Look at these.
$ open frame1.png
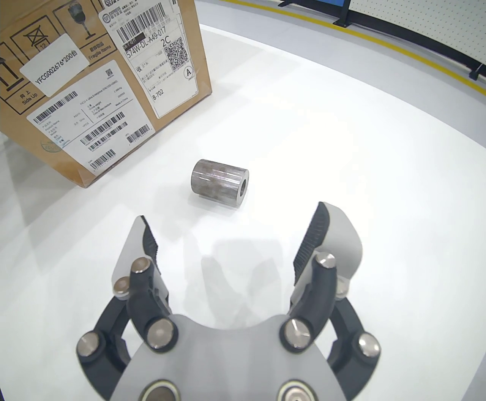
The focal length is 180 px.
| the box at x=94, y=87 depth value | 7in |
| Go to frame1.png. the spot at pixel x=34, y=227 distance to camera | 9in |
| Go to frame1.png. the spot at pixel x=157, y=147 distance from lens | 10in |
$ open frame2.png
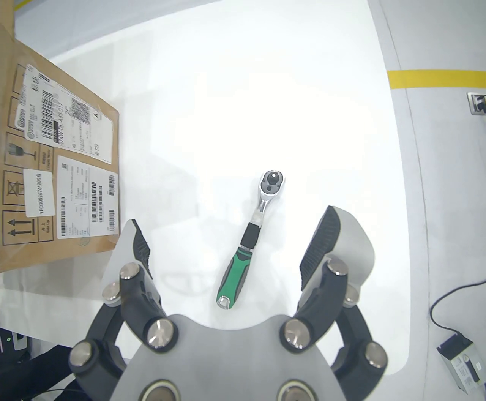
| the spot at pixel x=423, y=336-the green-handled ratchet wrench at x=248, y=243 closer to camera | The green-handled ratchet wrench at x=248, y=243 |
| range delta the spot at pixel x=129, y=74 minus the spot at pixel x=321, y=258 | 9in |
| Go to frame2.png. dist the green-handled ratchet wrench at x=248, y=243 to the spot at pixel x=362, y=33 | 14in |
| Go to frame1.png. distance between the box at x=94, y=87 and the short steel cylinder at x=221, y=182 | 6in |
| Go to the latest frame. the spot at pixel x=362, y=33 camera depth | 10in |
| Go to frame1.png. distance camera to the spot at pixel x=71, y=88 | 6in |
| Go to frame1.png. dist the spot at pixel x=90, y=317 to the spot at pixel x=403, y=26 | 95in |
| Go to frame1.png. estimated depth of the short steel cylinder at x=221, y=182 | 7in |
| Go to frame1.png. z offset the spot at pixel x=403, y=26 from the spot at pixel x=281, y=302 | 43in |
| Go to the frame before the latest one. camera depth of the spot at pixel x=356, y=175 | 8in |
